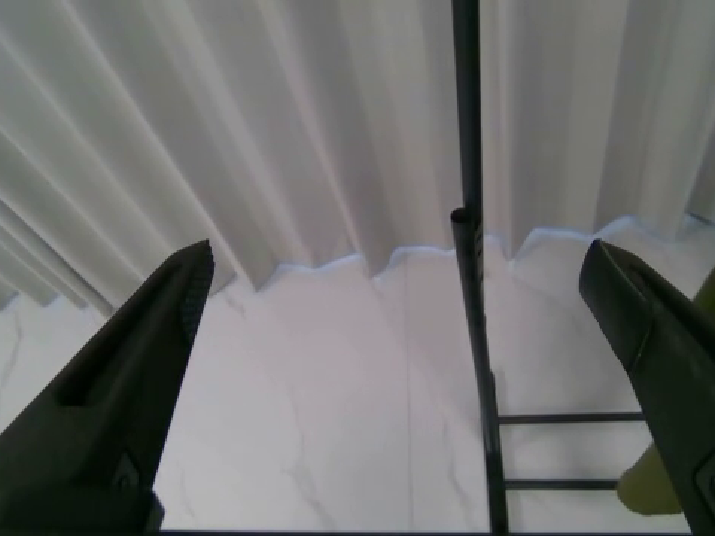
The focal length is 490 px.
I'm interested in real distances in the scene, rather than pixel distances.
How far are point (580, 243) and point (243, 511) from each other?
1.130 m

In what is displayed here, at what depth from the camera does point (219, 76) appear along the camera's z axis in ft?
3.567

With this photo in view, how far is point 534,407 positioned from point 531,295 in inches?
12.48

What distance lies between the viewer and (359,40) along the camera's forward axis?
1062mm

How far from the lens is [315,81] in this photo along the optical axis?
1.095 m

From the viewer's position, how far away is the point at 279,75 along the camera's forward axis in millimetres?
1103

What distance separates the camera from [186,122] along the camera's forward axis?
3.868 feet

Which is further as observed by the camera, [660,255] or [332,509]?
[660,255]

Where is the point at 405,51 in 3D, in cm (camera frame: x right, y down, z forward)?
(10.5, -46.5, 103.4)

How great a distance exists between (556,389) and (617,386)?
0.437 feet

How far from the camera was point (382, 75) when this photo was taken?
111.0cm

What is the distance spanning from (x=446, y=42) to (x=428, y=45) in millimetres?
37

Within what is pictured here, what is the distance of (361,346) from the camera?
4.345 ft

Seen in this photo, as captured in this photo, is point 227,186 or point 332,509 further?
point 227,186

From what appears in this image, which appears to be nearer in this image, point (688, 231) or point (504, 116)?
point (504, 116)

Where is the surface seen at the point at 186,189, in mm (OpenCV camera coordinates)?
(-449, -207, 1275)

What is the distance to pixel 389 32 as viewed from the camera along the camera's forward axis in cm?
101.9

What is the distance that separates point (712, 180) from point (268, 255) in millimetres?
1247

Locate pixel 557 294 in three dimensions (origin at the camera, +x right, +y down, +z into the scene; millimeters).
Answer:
(536, 70, 1285)

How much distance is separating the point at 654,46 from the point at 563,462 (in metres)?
0.889

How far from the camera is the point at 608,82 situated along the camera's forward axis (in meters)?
1.030
